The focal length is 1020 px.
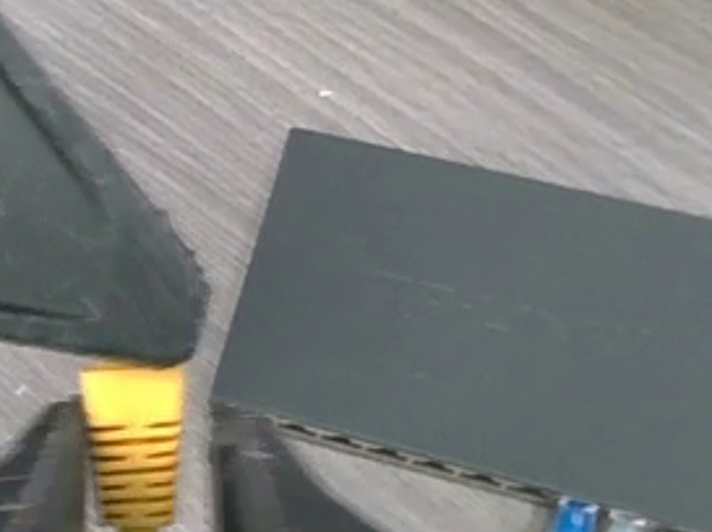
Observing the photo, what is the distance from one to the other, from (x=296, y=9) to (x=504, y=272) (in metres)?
0.14

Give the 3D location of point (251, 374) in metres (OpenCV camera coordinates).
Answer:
(-0.033, 0.034, 0.316)

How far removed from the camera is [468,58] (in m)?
0.40

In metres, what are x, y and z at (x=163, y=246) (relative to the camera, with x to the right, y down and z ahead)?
(-0.025, -0.002, 0.128)

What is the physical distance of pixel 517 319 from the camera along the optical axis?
12.97 inches

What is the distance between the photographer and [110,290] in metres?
0.13

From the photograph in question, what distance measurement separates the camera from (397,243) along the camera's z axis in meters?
0.34

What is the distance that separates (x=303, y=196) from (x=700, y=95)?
0.504 ft

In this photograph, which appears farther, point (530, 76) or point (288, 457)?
point (530, 76)

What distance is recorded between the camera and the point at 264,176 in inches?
14.58

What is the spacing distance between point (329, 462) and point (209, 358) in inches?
2.09

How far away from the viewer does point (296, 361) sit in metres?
0.32

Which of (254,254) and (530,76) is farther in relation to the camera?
(530,76)

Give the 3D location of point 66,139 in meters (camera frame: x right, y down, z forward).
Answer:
(-0.036, -0.016, 0.123)

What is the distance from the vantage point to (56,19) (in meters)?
0.39

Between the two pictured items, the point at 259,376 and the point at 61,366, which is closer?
the point at 259,376

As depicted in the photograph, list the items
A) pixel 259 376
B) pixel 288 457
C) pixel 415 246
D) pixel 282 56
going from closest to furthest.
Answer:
pixel 288 457 < pixel 259 376 < pixel 415 246 < pixel 282 56

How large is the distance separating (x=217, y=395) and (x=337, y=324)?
0.04 meters

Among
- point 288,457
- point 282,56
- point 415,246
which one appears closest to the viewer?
point 288,457

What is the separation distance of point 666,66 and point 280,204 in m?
0.16

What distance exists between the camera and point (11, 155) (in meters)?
0.12

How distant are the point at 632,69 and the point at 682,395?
132mm

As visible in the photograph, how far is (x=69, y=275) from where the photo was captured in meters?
0.12
